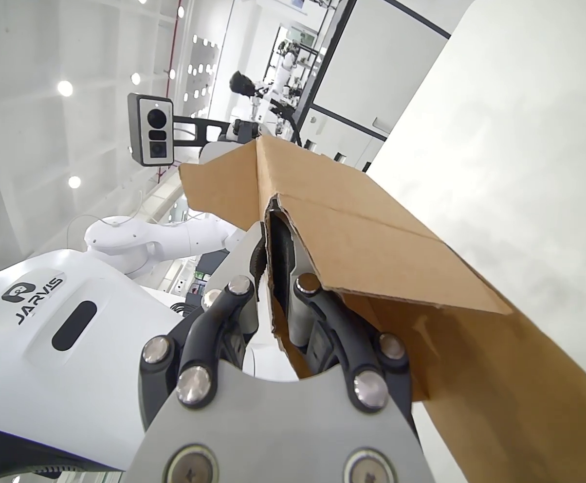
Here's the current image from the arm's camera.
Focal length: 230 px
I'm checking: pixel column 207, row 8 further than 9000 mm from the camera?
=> no
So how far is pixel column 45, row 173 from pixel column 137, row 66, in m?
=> 2.815 m
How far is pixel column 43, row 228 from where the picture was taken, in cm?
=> 340.5 cm
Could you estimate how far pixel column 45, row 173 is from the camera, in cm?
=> 319.2 cm
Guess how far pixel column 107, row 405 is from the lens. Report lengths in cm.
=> 27.0 cm
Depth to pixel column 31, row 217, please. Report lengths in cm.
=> 317.0 cm
